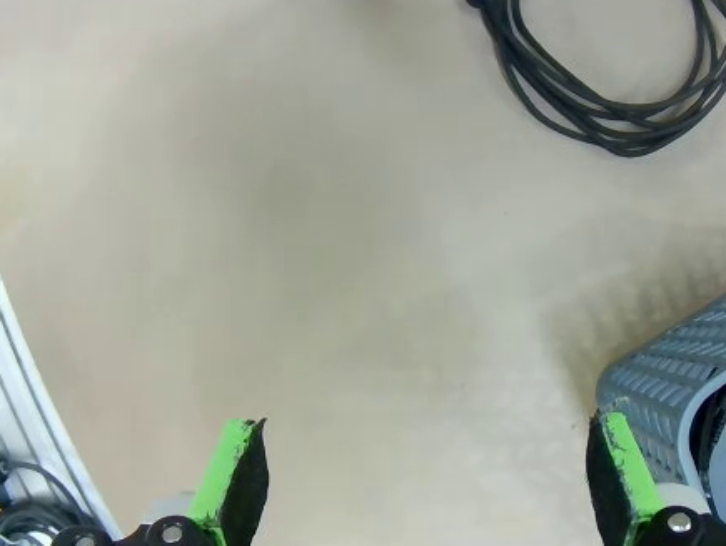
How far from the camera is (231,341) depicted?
33.4 cm

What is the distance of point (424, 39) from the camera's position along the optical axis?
0.33 metres

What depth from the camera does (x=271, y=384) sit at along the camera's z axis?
333 mm

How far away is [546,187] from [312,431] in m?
0.19

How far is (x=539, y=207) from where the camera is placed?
33.0cm

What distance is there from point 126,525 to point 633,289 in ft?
1.11

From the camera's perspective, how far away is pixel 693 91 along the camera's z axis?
0.31 m

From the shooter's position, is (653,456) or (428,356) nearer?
(653,456)

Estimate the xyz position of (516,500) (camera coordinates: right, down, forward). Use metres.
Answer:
(0.088, 0.133, 0.328)

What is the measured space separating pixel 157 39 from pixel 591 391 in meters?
0.34

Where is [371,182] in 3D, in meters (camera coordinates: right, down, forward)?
(0.004, -0.050, 0.332)

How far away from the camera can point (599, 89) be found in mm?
329

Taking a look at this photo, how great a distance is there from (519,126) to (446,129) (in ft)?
0.14

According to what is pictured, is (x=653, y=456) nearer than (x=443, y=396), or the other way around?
(x=653, y=456)

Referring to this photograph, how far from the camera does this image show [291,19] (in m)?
0.34

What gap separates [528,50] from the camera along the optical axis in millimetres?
317

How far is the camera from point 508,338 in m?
0.33

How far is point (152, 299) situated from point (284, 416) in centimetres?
10.1

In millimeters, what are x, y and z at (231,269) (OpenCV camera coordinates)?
(-74, -2, 334)

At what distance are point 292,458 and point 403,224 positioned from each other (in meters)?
0.15
